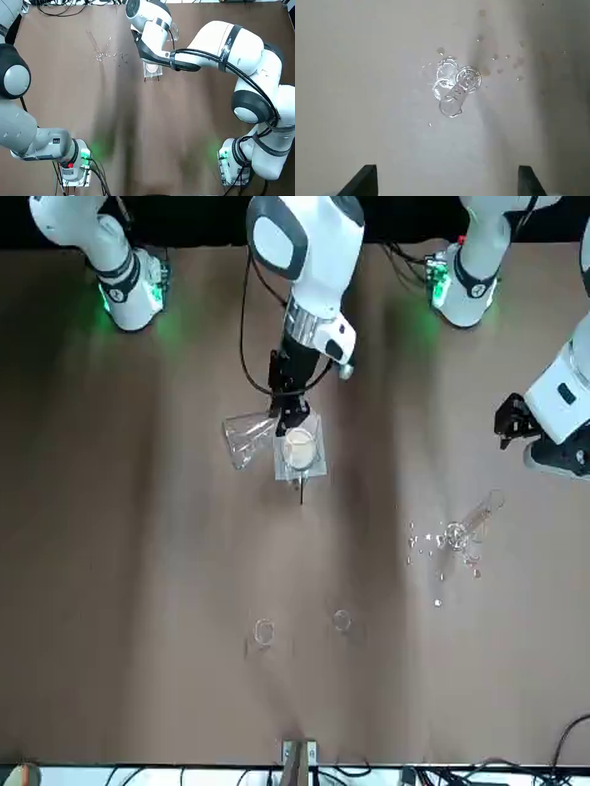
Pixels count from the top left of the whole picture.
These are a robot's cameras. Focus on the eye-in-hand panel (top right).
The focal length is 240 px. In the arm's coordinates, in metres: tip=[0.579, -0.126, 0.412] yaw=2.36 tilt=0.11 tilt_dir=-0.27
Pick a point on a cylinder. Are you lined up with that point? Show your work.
Cylinder: at (454, 89)
Where the gripper would land: (478, 81)
Offset right in the image ≈ -0.057 m
Offset up in the image ≈ -0.021 m
Image right, in the arm's axes = (cos(yaw), sin(yaw)) = (cos(2.36), sin(2.36)) = (-0.710, 0.704)
Image up, in the arm's axes = (-sin(yaw), cos(yaw)) = (-0.704, -0.710)
Move = offset right · image right + offset up · image up = -0.057 · (-0.710, 0.704) + (-0.021) · (-0.704, -0.710) = (0.055, -0.025) m
Target = tip + move = (0.579, -0.126) + (0.055, -0.025) = (0.634, -0.151) m
Length of the move = √(0.055² + (-0.025)²) = 0.060 m
Lined up (within 0.02 m)? 0.060 ≥ 0.02, so no
